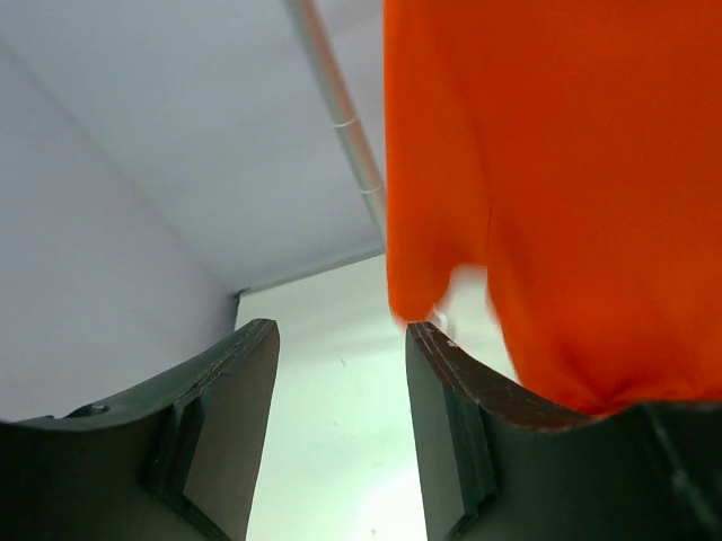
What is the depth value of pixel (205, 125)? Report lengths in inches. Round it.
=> Roughly 24 inches from the viewpoint.
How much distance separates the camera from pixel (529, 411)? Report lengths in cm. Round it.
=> 7 centimeters from the camera.
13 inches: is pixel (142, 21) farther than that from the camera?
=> yes
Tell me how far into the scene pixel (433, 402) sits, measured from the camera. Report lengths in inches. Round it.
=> 4 inches from the camera.
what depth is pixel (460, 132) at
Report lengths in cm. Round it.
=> Looks like 25 centimeters.
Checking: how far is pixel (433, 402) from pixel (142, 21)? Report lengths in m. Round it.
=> Roughly 0.59 meters.
